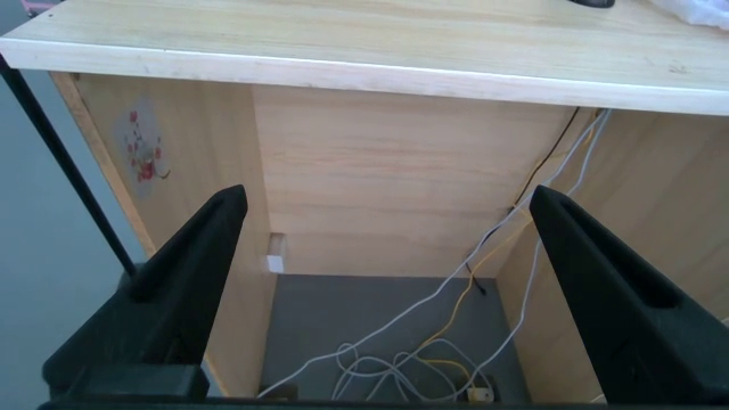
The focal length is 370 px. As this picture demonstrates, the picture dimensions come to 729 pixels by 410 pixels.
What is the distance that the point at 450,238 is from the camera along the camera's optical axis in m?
1.126

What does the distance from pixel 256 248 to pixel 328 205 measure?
0.716ft

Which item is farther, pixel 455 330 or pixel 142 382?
pixel 455 330

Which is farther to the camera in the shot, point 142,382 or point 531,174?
point 531,174

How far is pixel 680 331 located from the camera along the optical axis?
7.7 centimetres

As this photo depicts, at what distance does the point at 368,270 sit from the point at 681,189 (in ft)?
2.720

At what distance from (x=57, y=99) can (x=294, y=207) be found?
0.712 metres

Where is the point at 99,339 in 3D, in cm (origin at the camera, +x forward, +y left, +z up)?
(7.2, 5.0, -2.4)

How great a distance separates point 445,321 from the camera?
45.69 inches

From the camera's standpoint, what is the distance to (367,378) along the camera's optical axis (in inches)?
41.11

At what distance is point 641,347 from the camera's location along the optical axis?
0.080 metres

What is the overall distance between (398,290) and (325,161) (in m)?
0.527

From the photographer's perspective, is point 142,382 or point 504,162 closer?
point 142,382

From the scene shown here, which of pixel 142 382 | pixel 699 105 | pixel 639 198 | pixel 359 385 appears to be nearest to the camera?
pixel 142 382

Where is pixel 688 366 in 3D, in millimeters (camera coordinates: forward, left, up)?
(70, -61, -28)

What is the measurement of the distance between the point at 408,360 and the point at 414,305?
16.7 cm

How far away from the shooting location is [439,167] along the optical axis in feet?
3.039

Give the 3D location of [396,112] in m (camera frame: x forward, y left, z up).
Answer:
(0.804, -0.080, 0.219)

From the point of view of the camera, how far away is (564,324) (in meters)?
0.914

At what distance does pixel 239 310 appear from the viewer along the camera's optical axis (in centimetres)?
78.9

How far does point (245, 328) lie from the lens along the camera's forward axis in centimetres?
83.8

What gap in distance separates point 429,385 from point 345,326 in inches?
11.34

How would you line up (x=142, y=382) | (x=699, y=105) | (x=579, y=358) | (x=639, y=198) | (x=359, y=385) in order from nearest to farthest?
(x=142, y=382) → (x=699, y=105) → (x=639, y=198) → (x=579, y=358) → (x=359, y=385)
